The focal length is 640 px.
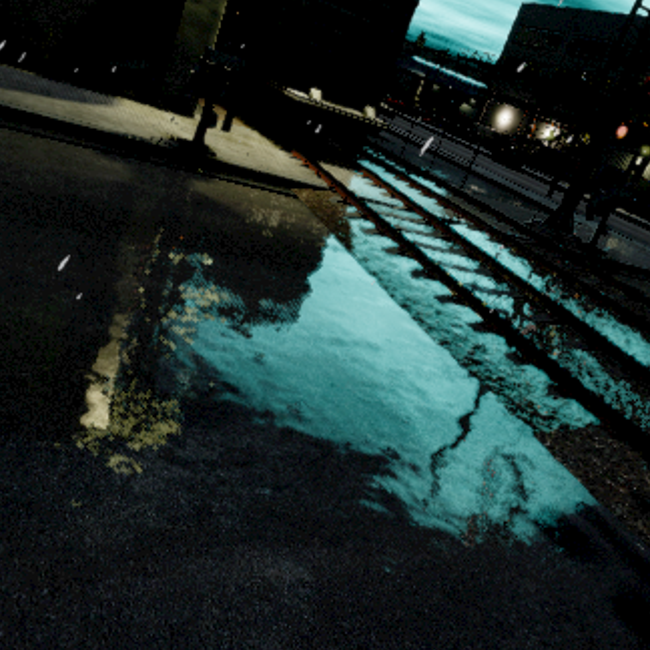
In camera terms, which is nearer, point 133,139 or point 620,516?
point 620,516

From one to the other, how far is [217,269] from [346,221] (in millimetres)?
4583

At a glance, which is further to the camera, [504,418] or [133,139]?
[133,139]

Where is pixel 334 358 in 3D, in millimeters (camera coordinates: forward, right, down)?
(6746, 96, 315)

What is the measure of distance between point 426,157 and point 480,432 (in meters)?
29.5

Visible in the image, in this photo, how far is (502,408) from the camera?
7.08m

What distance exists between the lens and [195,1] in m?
14.5

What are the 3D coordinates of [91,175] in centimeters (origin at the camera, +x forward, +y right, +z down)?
(954, -353, -228)

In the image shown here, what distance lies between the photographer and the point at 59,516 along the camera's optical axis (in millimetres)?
3706

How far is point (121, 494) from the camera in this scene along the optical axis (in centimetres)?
401

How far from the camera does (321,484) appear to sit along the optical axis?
15.7 ft

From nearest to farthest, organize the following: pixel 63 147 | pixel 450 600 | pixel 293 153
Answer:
pixel 450 600 → pixel 63 147 → pixel 293 153

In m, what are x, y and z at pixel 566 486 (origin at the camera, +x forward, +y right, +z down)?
(6.01, 2.20, 1.44)

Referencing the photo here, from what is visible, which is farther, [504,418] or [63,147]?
[63,147]

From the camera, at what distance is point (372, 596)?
3.99m

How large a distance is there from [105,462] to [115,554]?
2.44 feet

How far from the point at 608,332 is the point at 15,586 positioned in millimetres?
10403

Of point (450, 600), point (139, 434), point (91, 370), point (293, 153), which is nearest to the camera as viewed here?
point (450, 600)

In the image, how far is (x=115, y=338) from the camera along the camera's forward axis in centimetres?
560

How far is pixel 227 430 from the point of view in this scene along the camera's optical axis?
4968 millimetres

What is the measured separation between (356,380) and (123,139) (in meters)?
7.46

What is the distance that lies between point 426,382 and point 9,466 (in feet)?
14.0

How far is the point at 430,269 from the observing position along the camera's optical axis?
34.0 ft
